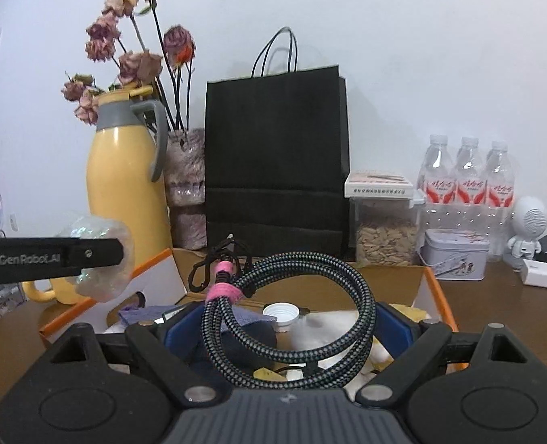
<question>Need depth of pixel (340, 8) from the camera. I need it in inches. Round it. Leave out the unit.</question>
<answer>19</answer>
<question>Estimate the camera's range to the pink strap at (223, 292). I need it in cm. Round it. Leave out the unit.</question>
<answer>14</answer>
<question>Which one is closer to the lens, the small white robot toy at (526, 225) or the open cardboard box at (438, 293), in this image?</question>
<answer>open cardboard box</answer>
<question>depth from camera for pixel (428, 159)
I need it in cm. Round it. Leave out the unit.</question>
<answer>48</answer>
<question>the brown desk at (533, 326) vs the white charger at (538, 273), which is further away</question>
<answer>white charger</answer>
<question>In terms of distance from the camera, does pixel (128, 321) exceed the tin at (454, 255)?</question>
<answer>no</answer>
